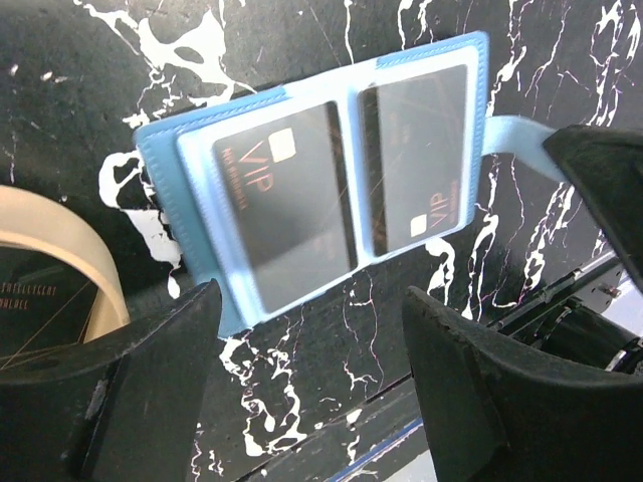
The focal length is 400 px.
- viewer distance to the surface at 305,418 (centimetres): 25.6
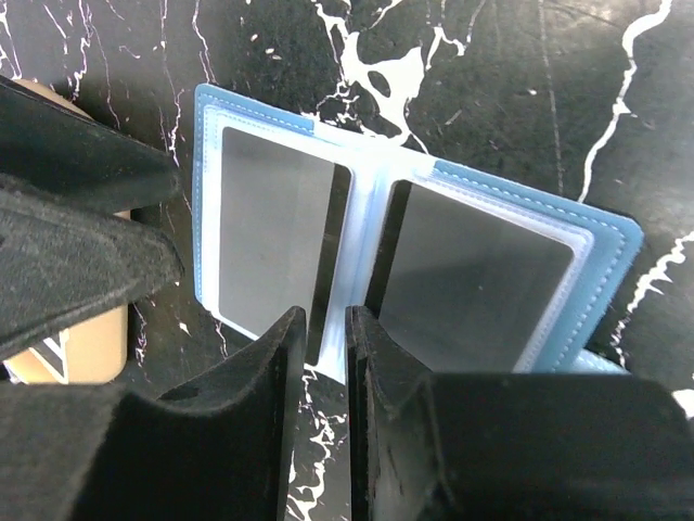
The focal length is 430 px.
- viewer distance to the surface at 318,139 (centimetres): 14.4
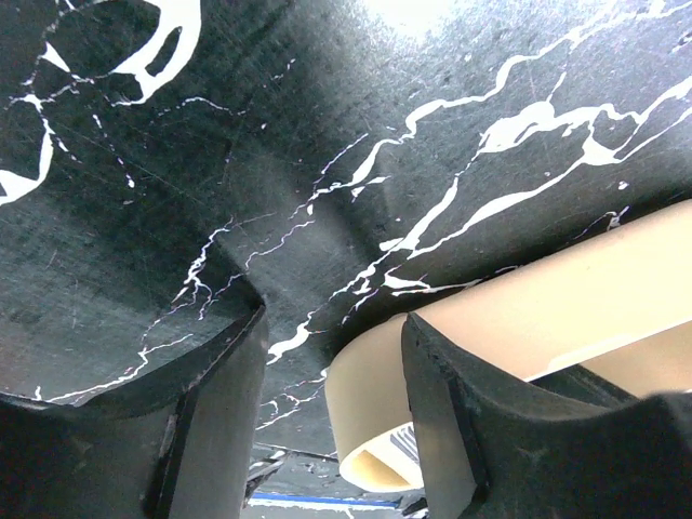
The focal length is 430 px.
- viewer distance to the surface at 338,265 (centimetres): 13.9
